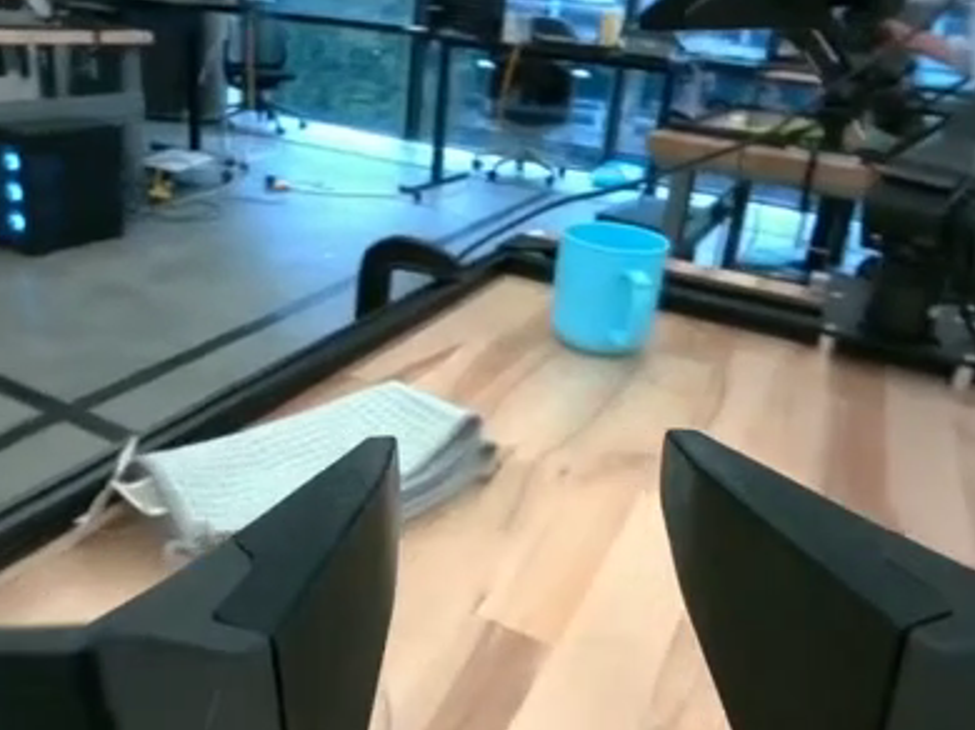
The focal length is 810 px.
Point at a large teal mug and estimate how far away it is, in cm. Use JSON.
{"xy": [608, 256], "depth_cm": 61.0}
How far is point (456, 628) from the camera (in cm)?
35.1
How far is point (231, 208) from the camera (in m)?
4.192
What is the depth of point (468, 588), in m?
0.377
